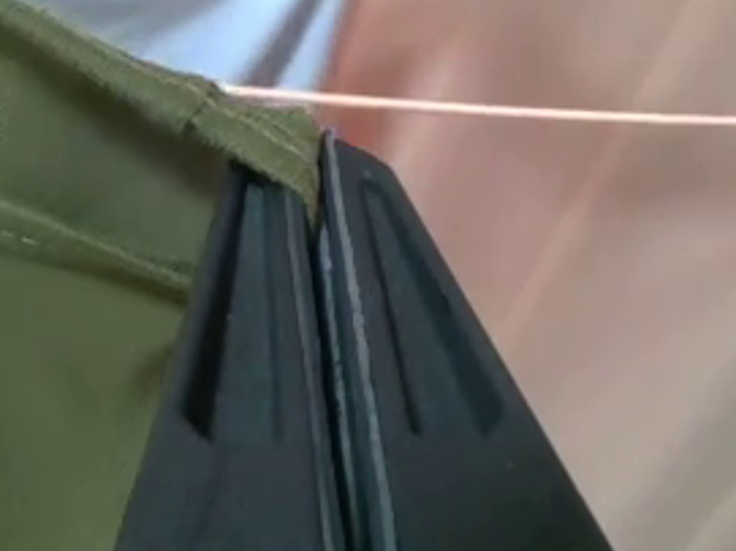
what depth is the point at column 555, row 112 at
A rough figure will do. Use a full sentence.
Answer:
The depth of the point at column 555, row 112 is 528 mm.
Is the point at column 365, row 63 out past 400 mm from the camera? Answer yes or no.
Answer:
yes
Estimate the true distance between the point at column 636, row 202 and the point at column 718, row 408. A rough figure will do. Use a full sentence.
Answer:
The distance of the point at column 636, row 202 from the point at column 718, row 408 is about 141 mm.
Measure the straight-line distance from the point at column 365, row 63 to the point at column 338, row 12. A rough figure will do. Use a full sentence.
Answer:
The actual distance between the point at column 365, row 63 and the point at column 338, row 12 is close to 36 mm.
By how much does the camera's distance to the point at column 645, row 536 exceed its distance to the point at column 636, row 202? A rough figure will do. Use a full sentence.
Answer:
From the viewpoint, the point at column 645, row 536 is farther than the point at column 636, row 202 by approximately 96 mm.
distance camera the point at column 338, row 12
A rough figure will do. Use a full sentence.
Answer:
From where the picture was taken, the point at column 338, row 12 is about 532 mm away.
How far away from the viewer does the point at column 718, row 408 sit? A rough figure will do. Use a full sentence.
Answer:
In camera coordinates, the point at column 718, row 408 has a depth of 578 mm.
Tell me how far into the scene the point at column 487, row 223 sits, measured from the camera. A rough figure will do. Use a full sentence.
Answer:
The z-distance from the camera to the point at column 487, row 223 is 573 mm.
